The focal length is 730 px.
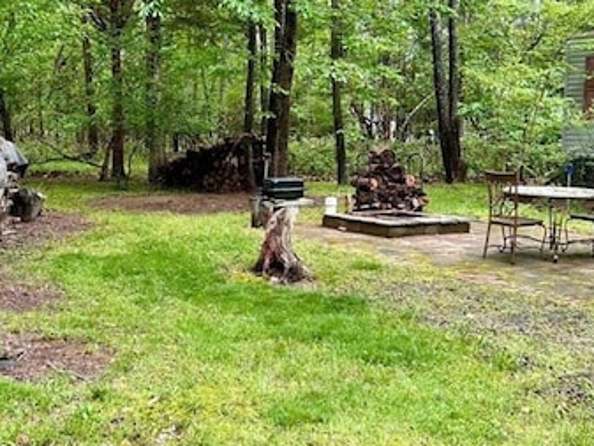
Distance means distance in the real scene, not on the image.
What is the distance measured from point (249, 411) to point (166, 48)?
10525mm

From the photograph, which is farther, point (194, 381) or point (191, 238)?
point (191, 238)

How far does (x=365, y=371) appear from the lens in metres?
3.74

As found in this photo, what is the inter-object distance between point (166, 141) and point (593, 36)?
26.1 ft

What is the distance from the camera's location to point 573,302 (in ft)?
18.0

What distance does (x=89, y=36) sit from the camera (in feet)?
39.3

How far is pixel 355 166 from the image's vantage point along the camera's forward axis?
1593 cm

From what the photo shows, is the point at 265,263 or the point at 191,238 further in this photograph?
the point at 191,238

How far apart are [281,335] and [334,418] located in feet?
4.10

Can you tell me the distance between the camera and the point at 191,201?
1108cm

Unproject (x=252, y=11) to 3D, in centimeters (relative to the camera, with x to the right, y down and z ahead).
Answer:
(-61, -290, 995)

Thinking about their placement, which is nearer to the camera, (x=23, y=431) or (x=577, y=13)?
(x=23, y=431)

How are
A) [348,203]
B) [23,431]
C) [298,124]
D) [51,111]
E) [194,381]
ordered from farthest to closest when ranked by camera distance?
[298,124], [51,111], [348,203], [194,381], [23,431]

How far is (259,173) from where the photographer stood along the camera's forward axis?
12835 millimetres

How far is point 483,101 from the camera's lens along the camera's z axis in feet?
48.3

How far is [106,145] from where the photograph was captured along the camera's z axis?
14.5 metres

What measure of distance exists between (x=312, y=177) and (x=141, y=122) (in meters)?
4.73

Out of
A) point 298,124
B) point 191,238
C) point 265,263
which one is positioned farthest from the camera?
point 298,124

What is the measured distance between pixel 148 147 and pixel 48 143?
2256 millimetres

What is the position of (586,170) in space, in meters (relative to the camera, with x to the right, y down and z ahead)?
(4.76, -0.89, 12.73)

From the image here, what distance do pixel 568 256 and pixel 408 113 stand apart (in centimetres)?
1133

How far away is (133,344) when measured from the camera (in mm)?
3980

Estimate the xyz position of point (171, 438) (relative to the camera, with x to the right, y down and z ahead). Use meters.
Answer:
(-0.49, 0.83, 2.82)
